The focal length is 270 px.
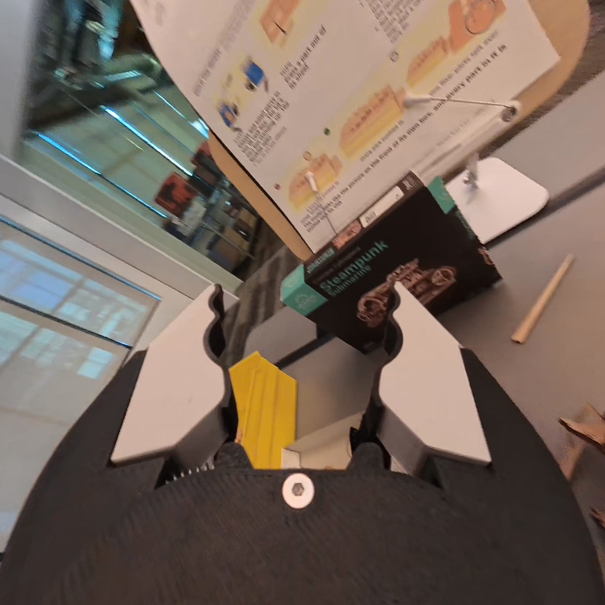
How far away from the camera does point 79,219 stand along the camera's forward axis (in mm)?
2734

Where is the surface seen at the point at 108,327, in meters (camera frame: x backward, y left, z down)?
(-2.692, 1.926, 0.259)

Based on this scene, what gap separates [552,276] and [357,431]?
0.277m

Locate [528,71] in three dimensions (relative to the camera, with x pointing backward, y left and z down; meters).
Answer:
(-0.232, -0.199, -0.200)

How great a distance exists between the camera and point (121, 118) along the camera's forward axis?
4.474 metres

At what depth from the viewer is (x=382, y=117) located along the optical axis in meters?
0.280

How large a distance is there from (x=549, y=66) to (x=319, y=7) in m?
0.209

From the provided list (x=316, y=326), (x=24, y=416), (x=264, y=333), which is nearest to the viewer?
(x=316, y=326)

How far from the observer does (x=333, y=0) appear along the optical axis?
0.248m

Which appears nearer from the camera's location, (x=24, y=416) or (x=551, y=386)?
(x=551, y=386)

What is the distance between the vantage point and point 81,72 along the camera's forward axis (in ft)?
10.382

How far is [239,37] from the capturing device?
0.282m

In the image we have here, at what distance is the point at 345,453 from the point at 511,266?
1.005 ft

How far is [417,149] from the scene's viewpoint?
0.282m

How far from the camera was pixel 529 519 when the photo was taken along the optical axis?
0.048 metres

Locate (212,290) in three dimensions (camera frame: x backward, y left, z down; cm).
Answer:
(-12.2, 4.0, -0.5)

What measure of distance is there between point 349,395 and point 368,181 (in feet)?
0.946

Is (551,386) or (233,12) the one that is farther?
(233,12)

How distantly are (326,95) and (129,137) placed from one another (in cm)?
551.5

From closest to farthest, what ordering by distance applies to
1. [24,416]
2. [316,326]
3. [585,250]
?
[585,250], [316,326], [24,416]

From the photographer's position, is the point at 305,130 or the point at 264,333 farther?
the point at 264,333

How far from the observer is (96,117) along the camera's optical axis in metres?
4.091

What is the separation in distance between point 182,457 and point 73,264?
11.728 ft
